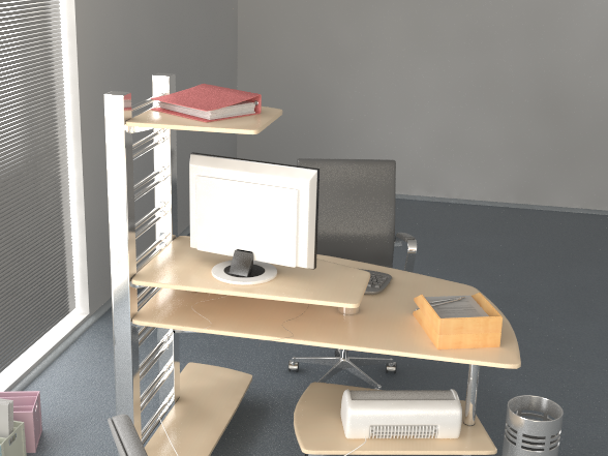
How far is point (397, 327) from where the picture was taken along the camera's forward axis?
3.38 meters

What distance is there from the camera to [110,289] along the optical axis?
5.38 meters

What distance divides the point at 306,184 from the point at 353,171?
4.27 feet

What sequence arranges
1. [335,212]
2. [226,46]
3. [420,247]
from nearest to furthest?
[335,212], [420,247], [226,46]

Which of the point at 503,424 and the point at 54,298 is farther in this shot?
the point at 54,298

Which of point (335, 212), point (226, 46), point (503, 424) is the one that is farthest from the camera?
point (226, 46)

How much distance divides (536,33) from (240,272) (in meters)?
4.61

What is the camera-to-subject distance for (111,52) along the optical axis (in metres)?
5.09

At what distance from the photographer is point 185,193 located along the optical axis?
21.7 ft

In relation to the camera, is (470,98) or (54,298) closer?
(54,298)

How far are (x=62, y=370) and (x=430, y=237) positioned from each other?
315cm

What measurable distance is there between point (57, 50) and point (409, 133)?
12.0 ft

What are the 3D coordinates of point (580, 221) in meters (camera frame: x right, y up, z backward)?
(2.15, 0.05, -7.24)

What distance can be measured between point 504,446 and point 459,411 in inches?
12.6

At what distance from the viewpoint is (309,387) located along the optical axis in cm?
387

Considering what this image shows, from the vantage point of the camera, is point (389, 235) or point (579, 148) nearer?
point (389, 235)

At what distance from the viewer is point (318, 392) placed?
151 inches

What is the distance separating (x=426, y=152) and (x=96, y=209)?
11.0 feet

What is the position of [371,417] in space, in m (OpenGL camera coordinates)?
(0.25, -0.70, -3.43)

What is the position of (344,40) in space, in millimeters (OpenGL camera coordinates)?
(330, 1519, -7465)

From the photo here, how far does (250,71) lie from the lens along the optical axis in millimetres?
7696

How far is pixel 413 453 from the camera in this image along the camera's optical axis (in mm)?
3424

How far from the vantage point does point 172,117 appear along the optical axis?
10.6 feet
